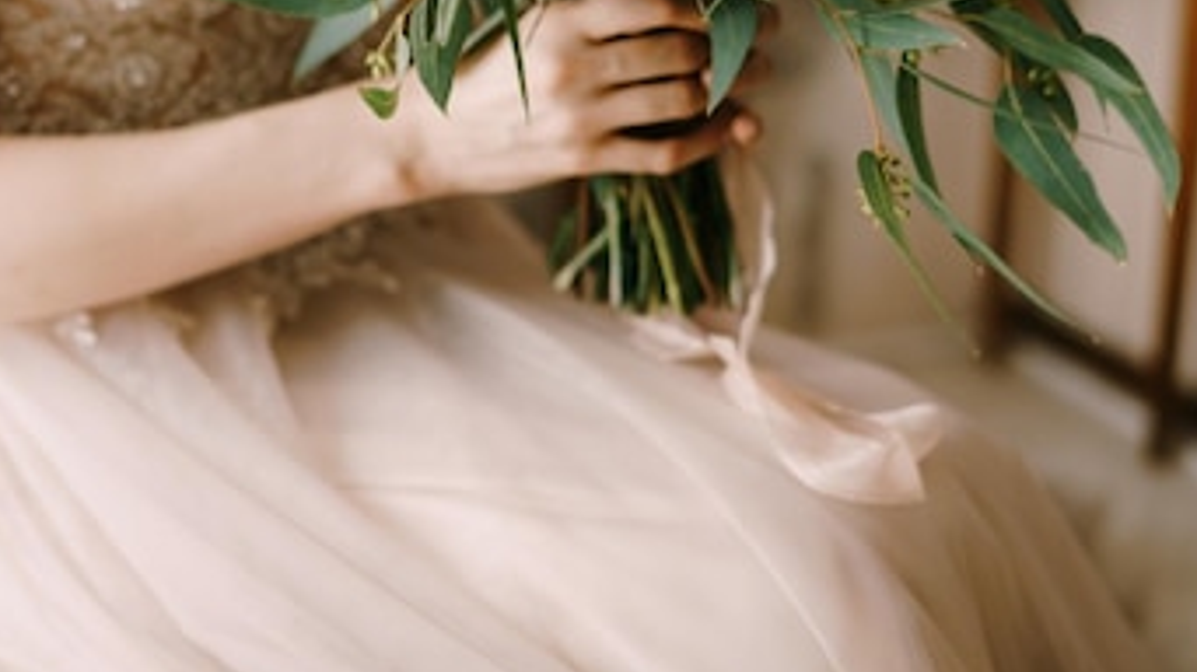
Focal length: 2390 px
I want to know how far the satin ribbon is from the camera. Measure in mm. Roughly is fine. Digits only.
998
